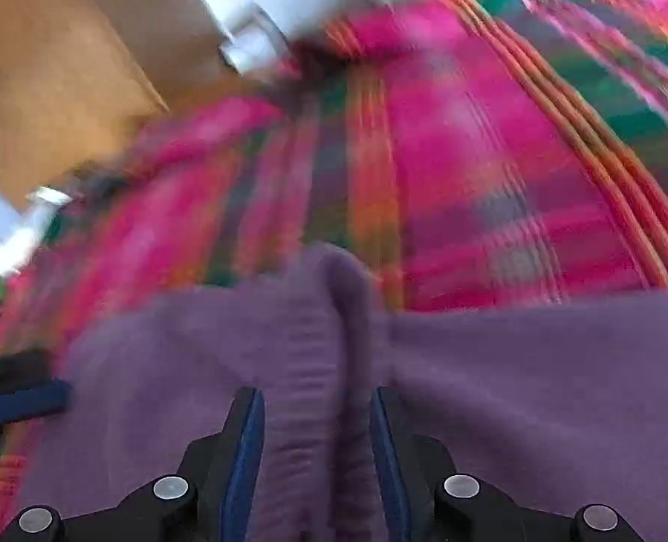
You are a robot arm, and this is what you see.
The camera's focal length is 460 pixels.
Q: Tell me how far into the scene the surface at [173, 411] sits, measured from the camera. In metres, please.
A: 0.175 metres.
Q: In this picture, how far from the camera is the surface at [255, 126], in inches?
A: 16.7 inches.
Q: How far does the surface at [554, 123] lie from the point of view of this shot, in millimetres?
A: 242 millimetres.
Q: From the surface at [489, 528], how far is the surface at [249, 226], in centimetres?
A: 26.7 centimetres.
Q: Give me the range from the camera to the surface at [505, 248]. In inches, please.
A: 7.7 inches.
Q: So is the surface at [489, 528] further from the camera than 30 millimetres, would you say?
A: Yes.
